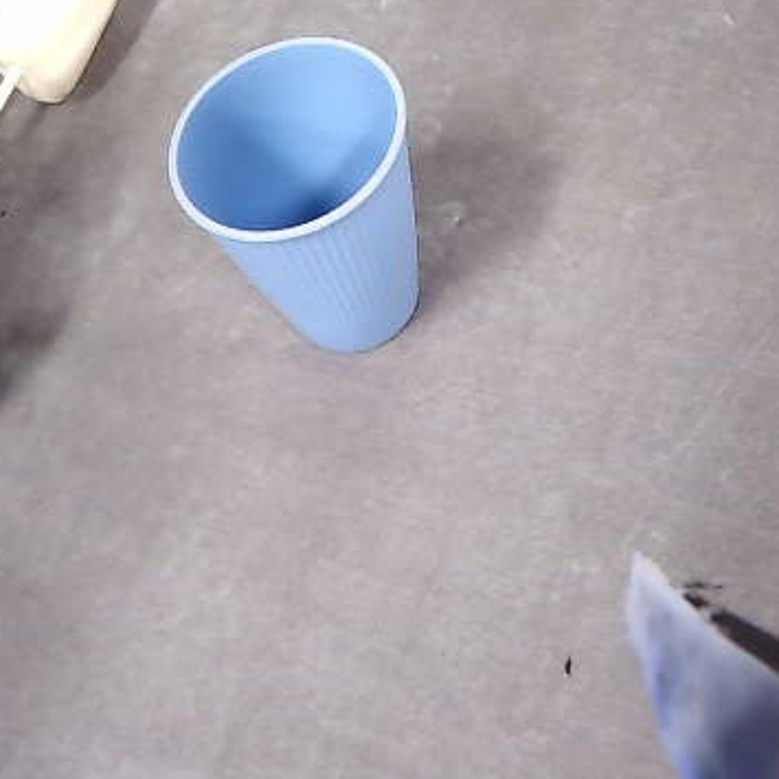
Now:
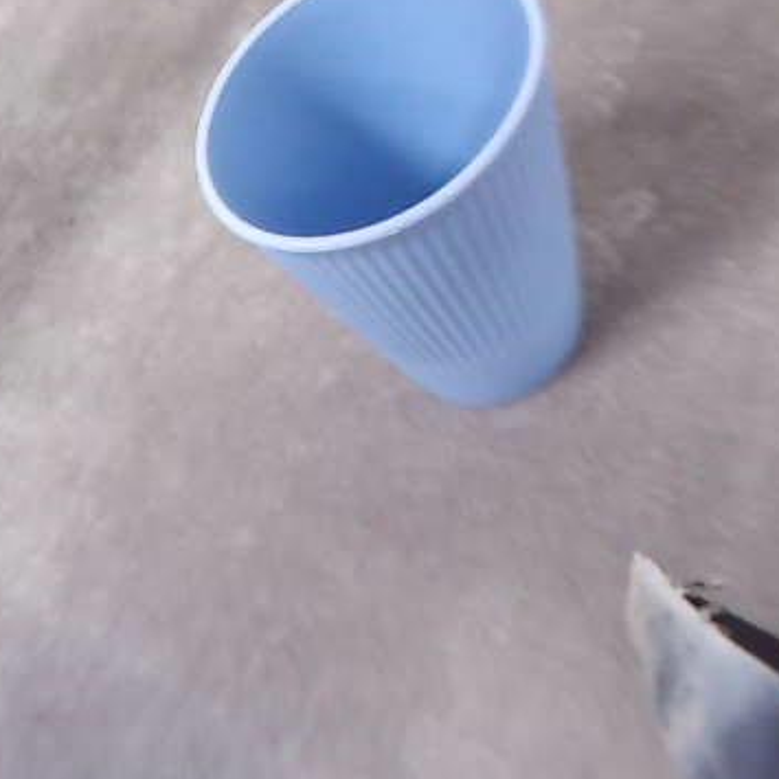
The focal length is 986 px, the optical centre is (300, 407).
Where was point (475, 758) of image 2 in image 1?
[355, 584]
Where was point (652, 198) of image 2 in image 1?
[463, 208]
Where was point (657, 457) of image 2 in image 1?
[469, 382]
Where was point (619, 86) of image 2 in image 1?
[438, 127]
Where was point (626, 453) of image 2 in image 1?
[449, 380]
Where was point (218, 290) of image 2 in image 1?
[142, 269]
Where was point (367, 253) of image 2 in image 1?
[296, 242]
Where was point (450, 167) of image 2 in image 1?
[330, 183]
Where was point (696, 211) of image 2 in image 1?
[492, 217]
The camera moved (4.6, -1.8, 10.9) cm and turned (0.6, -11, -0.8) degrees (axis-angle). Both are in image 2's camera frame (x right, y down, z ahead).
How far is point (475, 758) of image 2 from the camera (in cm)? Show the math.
Same point in image 1: (355, 584)
Lens distortion: small
With the camera's turn undone = (355, 584) rotated by (-0.6, 11, 0.8) degrees = (547, 602)
Parallax in y = 602 − 758 = -156 px
Pixels from centre = 602 − 407 = 195 px
Depth = (focal length × move down − pixels from centre × move ahead) / parallax = (986 × (-1.8) − 195 × 10.9) / (-156) = (-1774.8 − 2125.5) / (-156) = -3900.3 / (-156) = 25.0 cm
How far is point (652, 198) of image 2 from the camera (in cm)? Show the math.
Same point in image 1: (463, 208)
Lens distortion: small
With the camera's turn undone = (463, 208) rotated by (-0.6, 11, 0.8) degrees = (669, 212)
Parallax in x = 669 − 652 = 17 px
Pixels from centre = 669 − 300 = 369 px
Depth = (focal length × move right − pixels from centre × move ahead) / parallax = (986 × 4.6 − 369 × 10.9) / 17 = (4535.6 − 4022.1) / 17 = 513.5 / 17 = 30.2 cm
